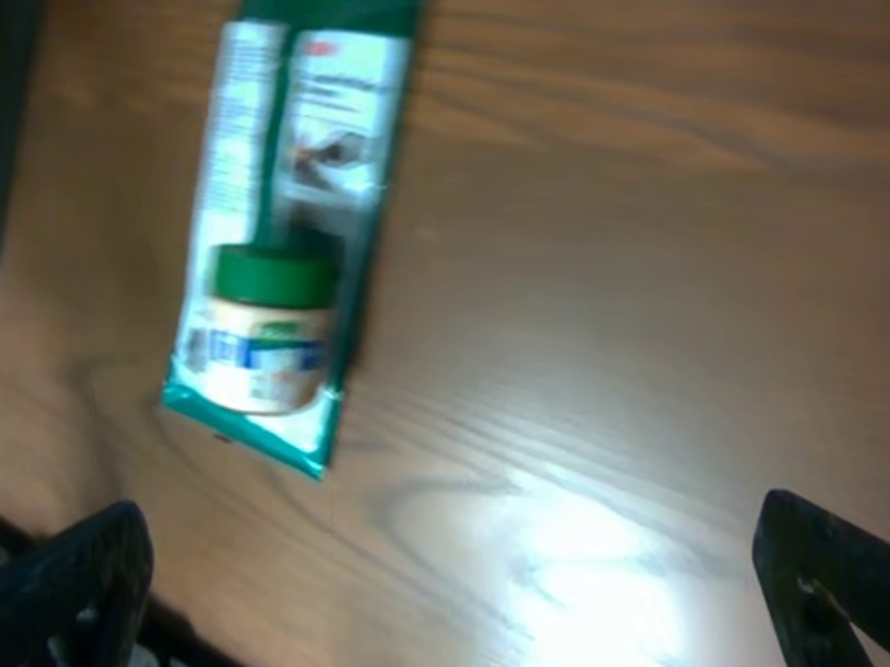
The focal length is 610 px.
**In this wrist-cam shot, is the green packet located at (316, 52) right of the fingers? Reply YES or NO.**
NO.

**You're trying to reach the jar. Move left or right?**
Left.

**Along the approach axis only, how far from the fingertips to the green packet?**
299 mm.

